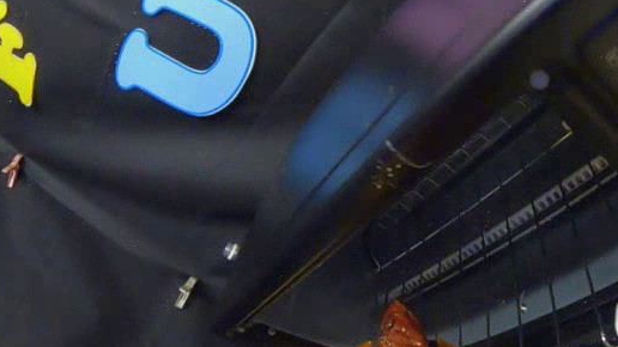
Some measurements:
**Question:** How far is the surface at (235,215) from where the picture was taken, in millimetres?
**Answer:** 963 millimetres

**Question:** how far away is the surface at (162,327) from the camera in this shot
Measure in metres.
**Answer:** 0.991 metres

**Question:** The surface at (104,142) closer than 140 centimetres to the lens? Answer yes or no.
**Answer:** yes

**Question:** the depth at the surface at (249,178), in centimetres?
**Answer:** 89.5 centimetres

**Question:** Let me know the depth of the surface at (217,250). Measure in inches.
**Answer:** 40.7 inches

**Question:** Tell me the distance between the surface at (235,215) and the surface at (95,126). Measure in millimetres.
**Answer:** 468 millimetres

